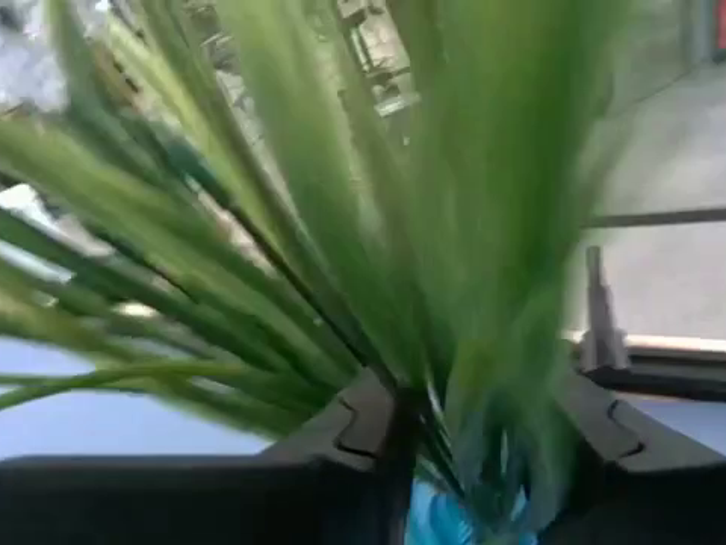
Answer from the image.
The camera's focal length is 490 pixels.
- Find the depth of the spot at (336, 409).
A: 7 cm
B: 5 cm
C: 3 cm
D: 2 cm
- A: 7 cm
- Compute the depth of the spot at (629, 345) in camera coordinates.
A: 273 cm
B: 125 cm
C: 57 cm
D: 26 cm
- D: 26 cm
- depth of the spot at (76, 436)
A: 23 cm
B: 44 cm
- B: 44 cm
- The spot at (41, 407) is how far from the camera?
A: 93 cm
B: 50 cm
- B: 50 cm
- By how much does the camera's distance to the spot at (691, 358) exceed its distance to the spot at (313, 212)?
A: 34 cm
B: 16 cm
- B: 16 cm
